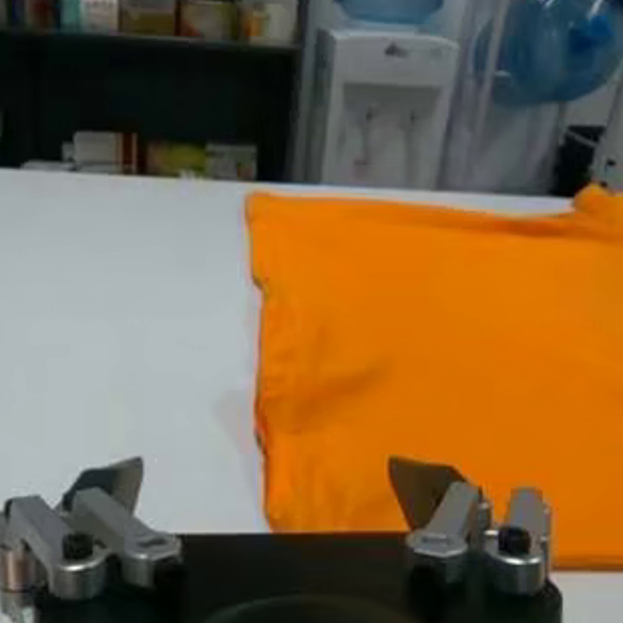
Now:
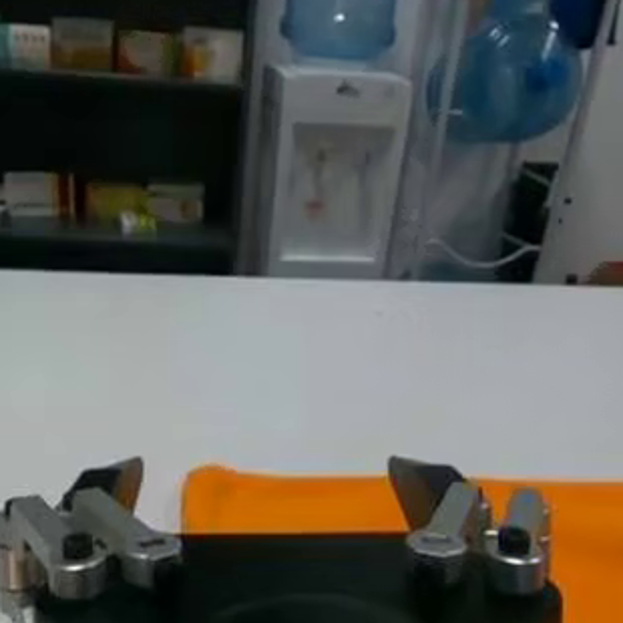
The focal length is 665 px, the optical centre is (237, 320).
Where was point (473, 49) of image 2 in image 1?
[519, 12]
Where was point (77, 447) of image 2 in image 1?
[169, 278]
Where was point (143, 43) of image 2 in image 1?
[203, 9]
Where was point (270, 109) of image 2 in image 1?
[322, 71]
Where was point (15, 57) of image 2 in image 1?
[85, 23]
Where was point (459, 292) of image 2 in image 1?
[479, 202]
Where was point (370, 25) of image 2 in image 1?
out of view
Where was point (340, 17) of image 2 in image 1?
out of view
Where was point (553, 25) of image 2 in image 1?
out of view
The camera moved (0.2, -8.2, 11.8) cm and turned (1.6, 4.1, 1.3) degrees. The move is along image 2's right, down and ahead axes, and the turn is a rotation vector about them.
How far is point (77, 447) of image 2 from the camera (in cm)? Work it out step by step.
In image 1: (169, 278)
Lens distortion: small
Corrected for the turn = (169, 278) rotated by (-1.6, -4.1, -1.3) degrees = (120, 298)
Shift in y = 298 − 447 = -149 px
Pixels from centre = 298 − 320 = -22 px
Depth = (focal length × move down − pixels from centre × move ahead) ÷ shift = (665 × (-8.2) − (-22) × 11.8) ÷ (-149) = (-5453 − (-259.6)) ÷ (-149) = -5193.4 ÷ (-149) = 34.9 cm
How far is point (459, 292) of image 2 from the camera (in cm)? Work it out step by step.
In image 1: (479, 202)
Lens distortion: small
Corrected for the turn = (479, 202) rotated by (-1.6, -4.1, -1.3) degrees = (423, 219)
Shift in y = 219 − 292 = -73 px
Pixels from centre = 219 − 320 = -101 px
Depth = (focal length × move down − pixels from centre × move ahead) ÷ shift = (665 × (-8.2) − (-101) × 11.8) ÷ (-73) = (-5453 − (-1191.8)) ÷ (-73) = -4261.2 ÷ (-73) = 58.4 cm
